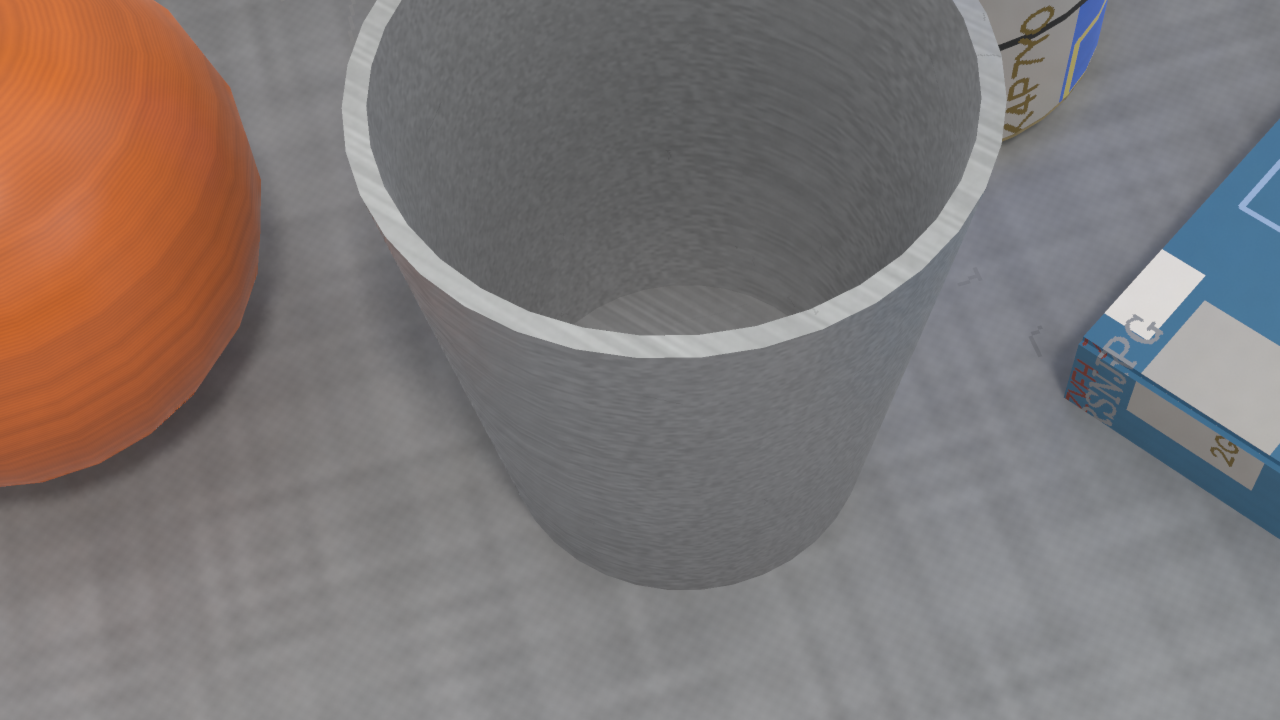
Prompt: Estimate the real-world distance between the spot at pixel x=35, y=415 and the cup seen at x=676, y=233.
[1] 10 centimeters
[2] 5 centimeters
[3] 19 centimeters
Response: [1] 10 centimeters

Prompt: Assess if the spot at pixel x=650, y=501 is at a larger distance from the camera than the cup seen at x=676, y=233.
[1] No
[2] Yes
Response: [1] No

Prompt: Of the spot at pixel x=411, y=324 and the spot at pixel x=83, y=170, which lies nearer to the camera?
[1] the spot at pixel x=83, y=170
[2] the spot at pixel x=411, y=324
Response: [1] the spot at pixel x=83, y=170

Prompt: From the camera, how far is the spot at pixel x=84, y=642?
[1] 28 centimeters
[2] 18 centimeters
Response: [1] 28 centimeters

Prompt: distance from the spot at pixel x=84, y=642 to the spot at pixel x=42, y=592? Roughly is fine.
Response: 1 centimeter

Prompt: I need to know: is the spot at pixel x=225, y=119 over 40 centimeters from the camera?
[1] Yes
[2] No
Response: [2] No

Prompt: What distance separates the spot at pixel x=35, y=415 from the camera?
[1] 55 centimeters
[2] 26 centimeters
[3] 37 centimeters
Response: [2] 26 centimeters

